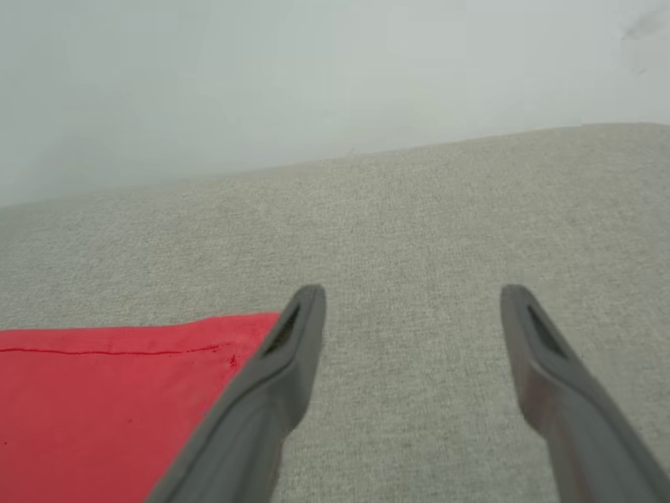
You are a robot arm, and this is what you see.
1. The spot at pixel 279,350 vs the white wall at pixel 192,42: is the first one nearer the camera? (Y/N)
Y.
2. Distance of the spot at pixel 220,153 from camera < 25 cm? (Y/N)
N.
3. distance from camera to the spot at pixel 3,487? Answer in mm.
197 mm.
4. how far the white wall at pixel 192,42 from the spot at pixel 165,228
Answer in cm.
26.3 cm.
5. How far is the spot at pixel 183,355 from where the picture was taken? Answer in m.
0.233 m.
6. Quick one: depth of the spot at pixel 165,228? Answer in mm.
339 mm.
